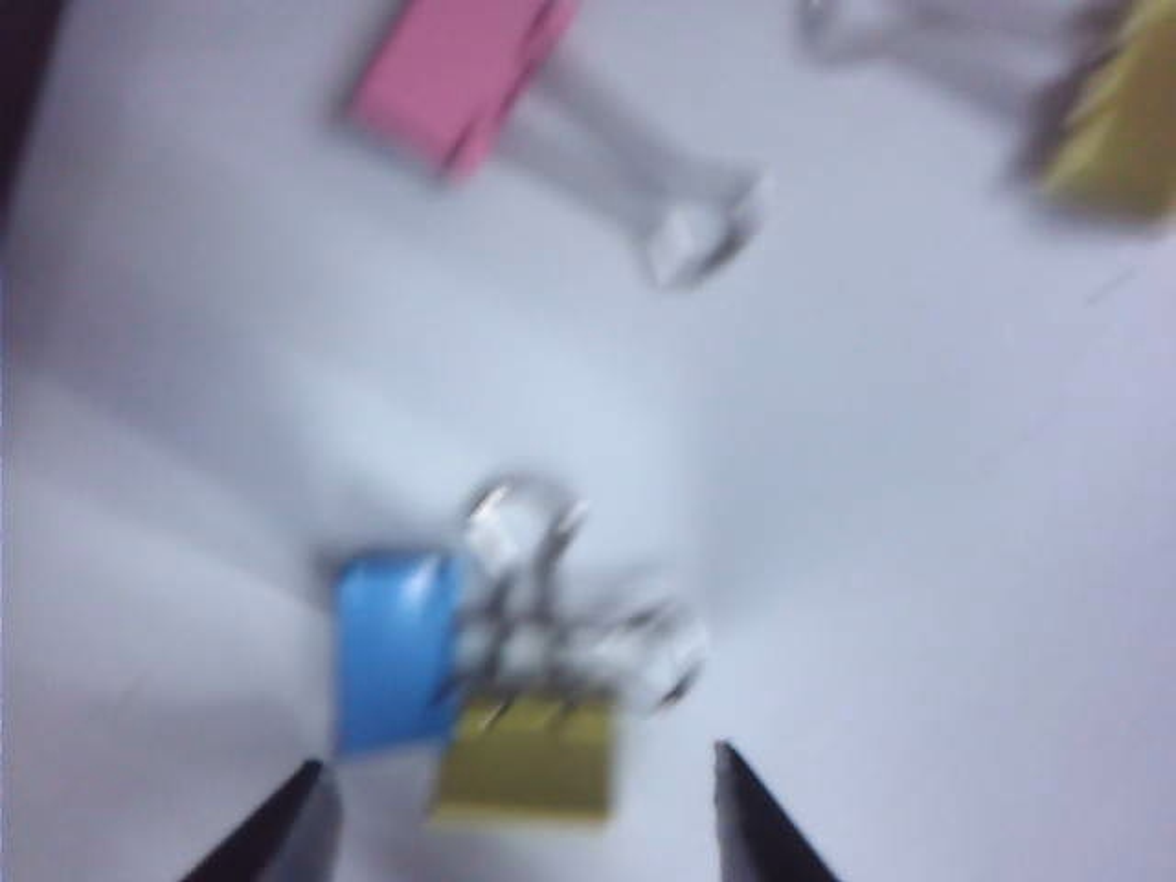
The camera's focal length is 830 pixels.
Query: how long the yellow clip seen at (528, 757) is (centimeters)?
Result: 2.3 cm
